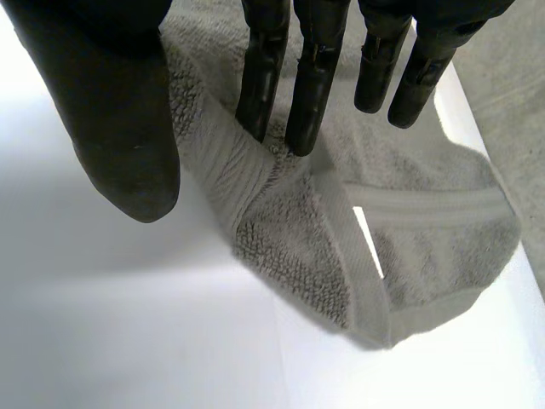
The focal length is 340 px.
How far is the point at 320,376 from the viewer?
165 millimetres

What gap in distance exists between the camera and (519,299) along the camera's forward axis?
1.375ft

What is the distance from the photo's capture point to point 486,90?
0.58 metres

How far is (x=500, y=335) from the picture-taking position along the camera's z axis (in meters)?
0.33

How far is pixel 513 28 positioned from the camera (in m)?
0.56

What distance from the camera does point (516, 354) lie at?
346mm

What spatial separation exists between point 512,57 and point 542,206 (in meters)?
0.26

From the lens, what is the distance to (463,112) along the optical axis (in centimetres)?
56.7

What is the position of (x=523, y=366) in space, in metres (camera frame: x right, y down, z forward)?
(0.265, 0.172, 0.347)

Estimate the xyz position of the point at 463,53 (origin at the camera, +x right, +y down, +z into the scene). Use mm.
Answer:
(360, -276, 617)

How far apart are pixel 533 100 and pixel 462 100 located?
100 millimetres

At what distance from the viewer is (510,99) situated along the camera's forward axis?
55.7cm

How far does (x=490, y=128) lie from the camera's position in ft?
1.89

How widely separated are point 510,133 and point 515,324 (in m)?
0.33

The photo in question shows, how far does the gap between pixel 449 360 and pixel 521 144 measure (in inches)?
17.95

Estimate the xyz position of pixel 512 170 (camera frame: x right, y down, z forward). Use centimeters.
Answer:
(40.1, -5.1, 54.9)

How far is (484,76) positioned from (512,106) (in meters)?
0.08

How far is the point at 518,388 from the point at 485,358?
71 millimetres

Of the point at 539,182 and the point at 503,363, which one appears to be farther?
the point at 539,182
